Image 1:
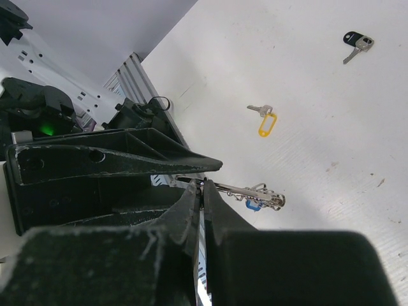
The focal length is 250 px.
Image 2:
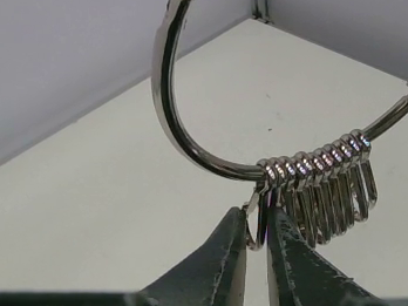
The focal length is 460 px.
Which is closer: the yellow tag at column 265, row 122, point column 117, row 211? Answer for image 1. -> point column 117, row 211
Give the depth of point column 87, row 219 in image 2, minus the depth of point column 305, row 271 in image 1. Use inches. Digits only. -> 22.8
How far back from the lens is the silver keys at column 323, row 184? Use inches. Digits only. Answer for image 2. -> 5.8
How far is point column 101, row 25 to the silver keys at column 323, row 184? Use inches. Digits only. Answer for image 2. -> 26.5
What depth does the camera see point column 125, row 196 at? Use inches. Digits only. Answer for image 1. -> 7.2
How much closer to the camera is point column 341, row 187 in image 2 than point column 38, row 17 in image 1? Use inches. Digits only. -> 17.2
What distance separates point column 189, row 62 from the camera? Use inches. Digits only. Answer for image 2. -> 32.9
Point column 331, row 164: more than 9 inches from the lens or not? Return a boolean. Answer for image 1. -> True
